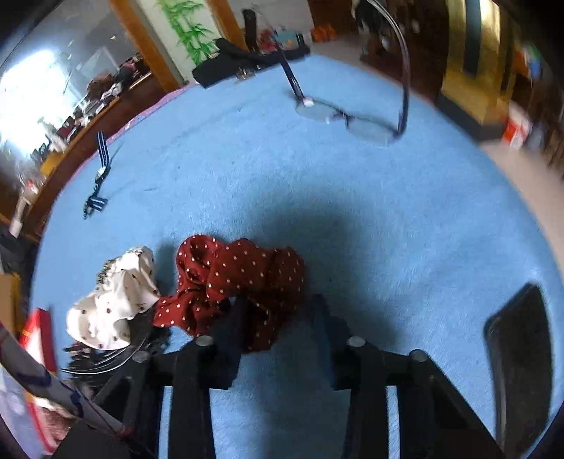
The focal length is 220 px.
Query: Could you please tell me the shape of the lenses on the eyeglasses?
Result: Rounded ovals
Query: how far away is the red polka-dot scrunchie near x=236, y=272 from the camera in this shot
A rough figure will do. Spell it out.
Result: five inches
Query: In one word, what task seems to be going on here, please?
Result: Sorting
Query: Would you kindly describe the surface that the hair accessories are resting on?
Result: They are resting on a smooth blue surface.
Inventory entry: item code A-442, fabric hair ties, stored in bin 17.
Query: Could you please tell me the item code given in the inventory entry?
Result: The item code is A-442.
